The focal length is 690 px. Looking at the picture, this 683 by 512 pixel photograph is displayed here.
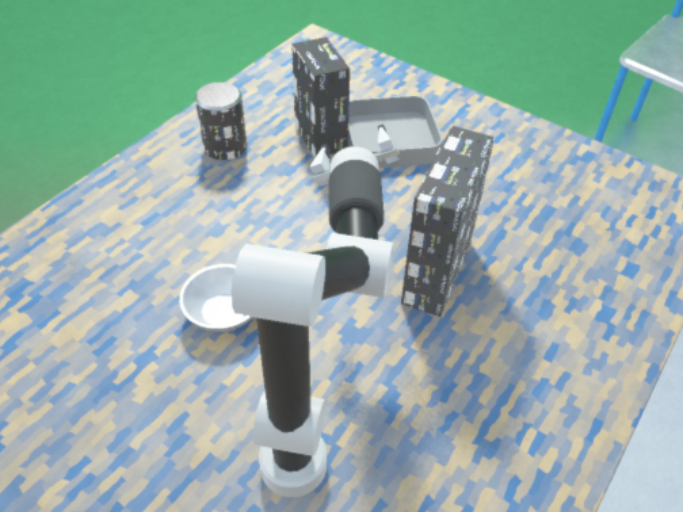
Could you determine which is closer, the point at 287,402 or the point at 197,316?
the point at 287,402

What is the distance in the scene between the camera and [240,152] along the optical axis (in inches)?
46.46

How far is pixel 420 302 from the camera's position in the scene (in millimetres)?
961

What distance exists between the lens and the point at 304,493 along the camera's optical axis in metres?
0.79

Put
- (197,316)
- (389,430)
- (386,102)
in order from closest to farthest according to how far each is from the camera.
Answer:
1. (389,430)
2. (197,316)
3. (386,102)

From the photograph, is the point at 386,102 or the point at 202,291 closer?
the point at 202,291

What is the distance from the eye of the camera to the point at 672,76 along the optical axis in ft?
7.29

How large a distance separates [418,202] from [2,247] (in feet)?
2.07

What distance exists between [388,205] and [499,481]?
47.8 cm

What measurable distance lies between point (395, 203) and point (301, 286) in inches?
23.63

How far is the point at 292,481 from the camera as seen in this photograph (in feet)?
2.52

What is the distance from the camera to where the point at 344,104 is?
3.712ft

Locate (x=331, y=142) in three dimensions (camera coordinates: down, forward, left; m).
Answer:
(-0.191, 1.178, 0.017)

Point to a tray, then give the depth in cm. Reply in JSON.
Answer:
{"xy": [401, 126], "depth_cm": 124.9}

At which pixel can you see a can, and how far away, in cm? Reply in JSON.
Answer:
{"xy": [221, 121], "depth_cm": 111.6}

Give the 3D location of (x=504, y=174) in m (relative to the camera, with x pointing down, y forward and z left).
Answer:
(-0.140, 1.172, -0.278)

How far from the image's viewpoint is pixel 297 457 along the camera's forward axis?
2.468ft

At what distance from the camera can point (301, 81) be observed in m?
1.14

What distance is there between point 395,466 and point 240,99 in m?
0.63

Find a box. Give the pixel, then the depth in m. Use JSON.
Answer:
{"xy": [320, 95], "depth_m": 1.099}
